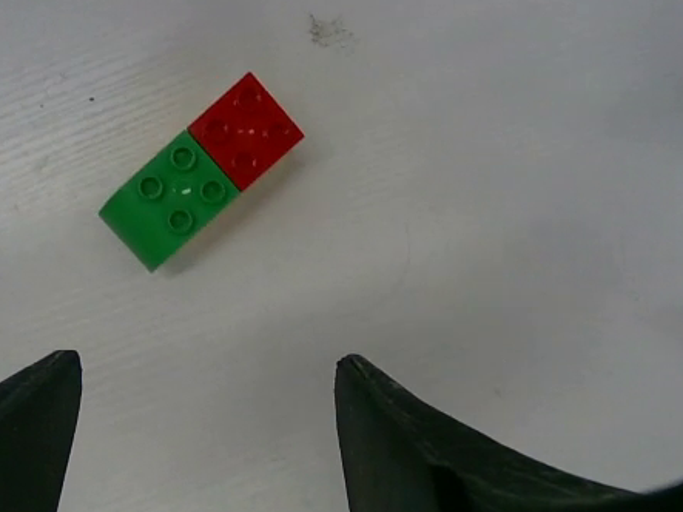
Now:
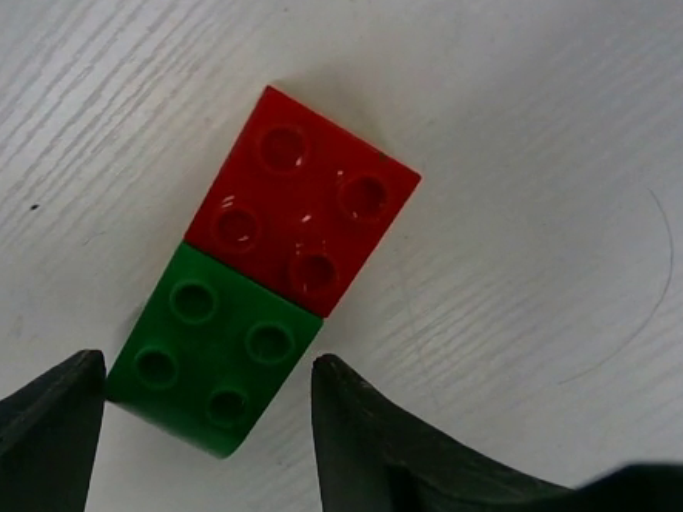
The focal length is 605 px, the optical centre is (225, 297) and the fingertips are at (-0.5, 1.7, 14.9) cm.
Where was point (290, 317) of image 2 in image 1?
[225, 181]
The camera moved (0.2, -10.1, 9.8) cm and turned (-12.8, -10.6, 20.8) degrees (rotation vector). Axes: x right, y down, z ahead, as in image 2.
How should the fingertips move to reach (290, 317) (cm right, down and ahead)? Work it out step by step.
Same point in image 1: (225, 181)
Lens distortion: small
Corrected for the turn = (225, 181) rotated by (12.8, 10.6, -20.8) degrees = (269, 20)
Parallax in y = 20 − 317 = -297 px
Pixels from centre = 20 − 297 = -277 px
Depth = (focal length × move down − pixels from centre × move ahead) / parallax = (605 × (-10.1) − (-277) × 9.8) / (-297) = (-6110.5 − (-2714.6)) / (-297) = -3395.9 / (-297) = 11.4 cm
Right of the camera = (x − centre x) × depth / focal length = (290 − 225) × 11.4 / 605 = 1.2 cm
Down from the camera = (y − centre y) × depth / focal length = (317 − 297) × 11.4 / 605 = 0.4 cm
From the fingertips = (right, down, depth) − fingertips = (1.2, 0.4, 11.4) − (-0.5, 1.7, 14.9) = (1.7, -1.3, -3.5) cm
Is that point where the fingertips would close? no
